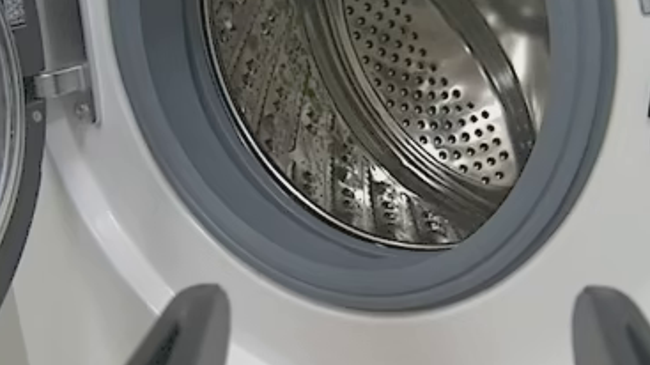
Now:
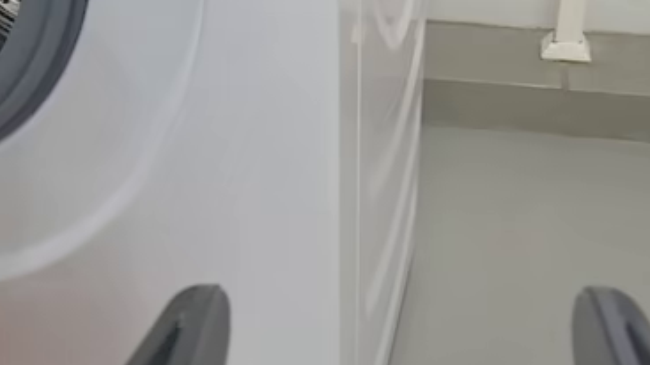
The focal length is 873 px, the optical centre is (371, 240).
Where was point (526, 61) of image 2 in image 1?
out of view
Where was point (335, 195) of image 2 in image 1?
out of view
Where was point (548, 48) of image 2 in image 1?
out of view
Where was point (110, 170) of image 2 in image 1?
[561, 353]
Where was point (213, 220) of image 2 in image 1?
out of view
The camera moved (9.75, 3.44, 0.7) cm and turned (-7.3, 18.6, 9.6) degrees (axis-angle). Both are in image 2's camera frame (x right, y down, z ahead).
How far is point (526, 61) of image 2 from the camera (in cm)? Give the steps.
In image 1: out of view, so can't triangulate
Depth: about 132.7 cm
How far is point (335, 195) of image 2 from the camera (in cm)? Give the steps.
In image 1: out of view, so can't triangulate
Depth: about 46.8 cm
